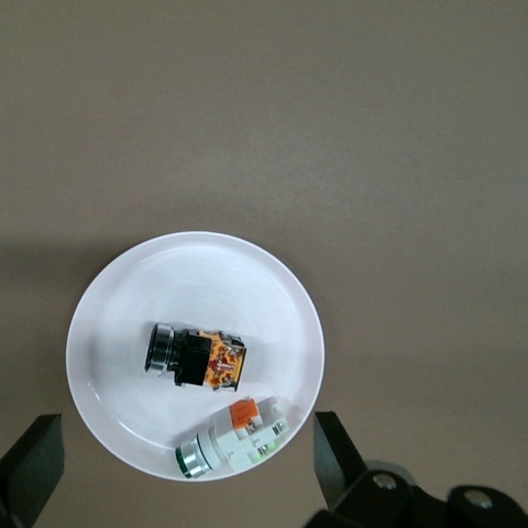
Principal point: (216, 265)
What is the 3D position of the orange switch relative to the camera, given as x, y, z in centimeters with axes x right, y down, z forward?
(-1.2, 6.2, 28.9)
